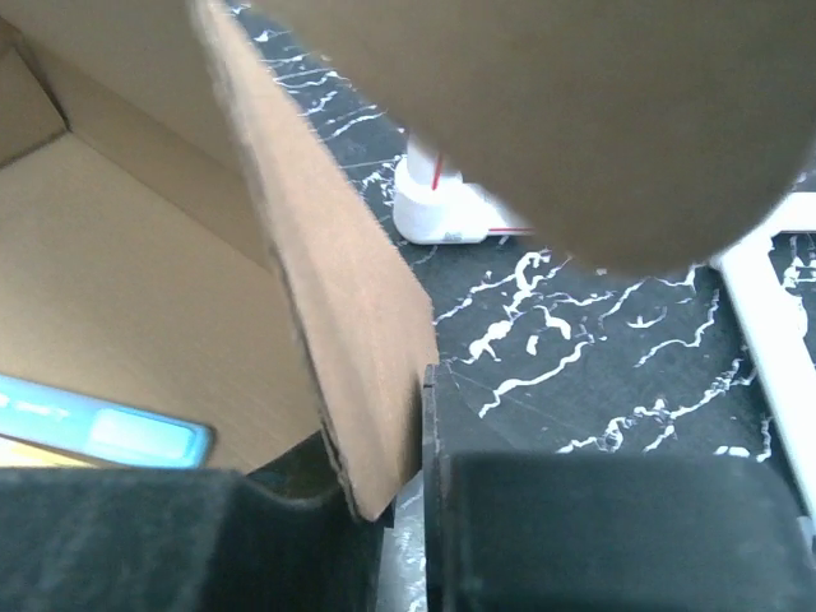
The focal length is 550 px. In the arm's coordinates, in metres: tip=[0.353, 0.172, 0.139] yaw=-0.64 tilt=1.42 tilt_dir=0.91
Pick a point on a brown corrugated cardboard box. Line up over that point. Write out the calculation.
Brown corrugated cardboard box: at (152, 267)
Where the gripper would land: (384, 487)
Error right in the image ≈ -0.126 m
Error up in the image ≈ 0.108 m
Image right, in the arm's axes = (cos(yaw), sin(yaw)) = (cos(-0.64), sin(-0.64)) = (0.802, -0.597)
Image up, in the arm's axes = (-sin(yaw), cos(yaw)) = (0.597, 0.802)
Move = error right × image right + error up × image up = -0.126 × (0.802, -0.597) + 0.108 × (0.597, 0.802) = (-0.037, 0.162) m
Goal = tip + move = (0.353, 0.172) + (-0.037, 0.162) = (0.316, 0.334) m
Length of the move = √((-0.037)² + 0.162²) = 0.166 m
Already lined up (within 0.02 m)? 0.166 ≥ 0.02, so no
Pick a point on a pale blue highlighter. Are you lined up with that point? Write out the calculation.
Pale blue highlighter: at (9, 407)
Where the gripper would land: (384, 487)
Error right in the image ≈ -0.162 m
Error up in the image ≈ 0.025 m
Image right, in the arm's axes = (cos(yaw), sin(yaw)) = (cos(-0.64), sin(-0.64)) = (0.802, -0.597)
Image up, in the arm's axes = (-sin(yaw), cos(yaw)) = (0.597, 0.802)
Move = error right × image right + error up × image up = -0.162 × (0.802, -0.597) + 0.025 × (0.597, 0.802) = (-0.115, 0.117) m
Goal = tip + move = (0.353, 0.172) + (-0.115, 0.117) = (0.238, 0.289) m
Length of the move = √((-0.115)² + 0.117²) = 0.164 m
Lined up (within 0.02 m)? 0.164 ≥ 0.02, so no
